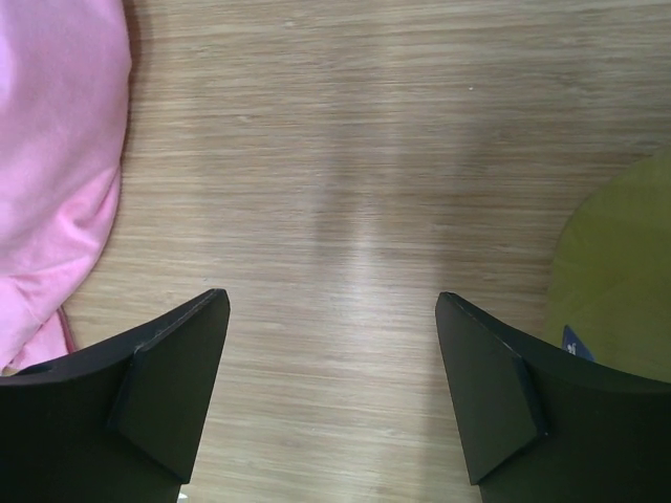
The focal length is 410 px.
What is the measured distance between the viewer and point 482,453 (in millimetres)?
104

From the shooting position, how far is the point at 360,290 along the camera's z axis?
0.817 feet

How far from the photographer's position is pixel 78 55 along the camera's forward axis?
0.672 feet

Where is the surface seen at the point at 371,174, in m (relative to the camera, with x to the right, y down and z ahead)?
(0.020, -0.043, 0.233)

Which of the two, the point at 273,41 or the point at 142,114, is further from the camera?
the point at 142,114

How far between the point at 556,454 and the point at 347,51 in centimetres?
21.2

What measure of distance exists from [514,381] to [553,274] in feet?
0.52

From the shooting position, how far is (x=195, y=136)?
0.815 feet

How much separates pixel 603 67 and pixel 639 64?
0.051 ft

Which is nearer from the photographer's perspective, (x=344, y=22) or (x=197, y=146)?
(x=344, y=22)

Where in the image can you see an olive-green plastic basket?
(619, 263)

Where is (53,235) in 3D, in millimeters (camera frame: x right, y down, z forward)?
(-177, -10, 254)

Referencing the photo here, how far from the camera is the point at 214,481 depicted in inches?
11.85

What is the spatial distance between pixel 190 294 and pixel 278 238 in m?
0.07

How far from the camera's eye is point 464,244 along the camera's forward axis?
0.759 feet

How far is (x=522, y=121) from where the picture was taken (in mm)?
213

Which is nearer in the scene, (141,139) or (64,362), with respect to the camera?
(64,362)

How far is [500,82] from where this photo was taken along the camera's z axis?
0.692ft
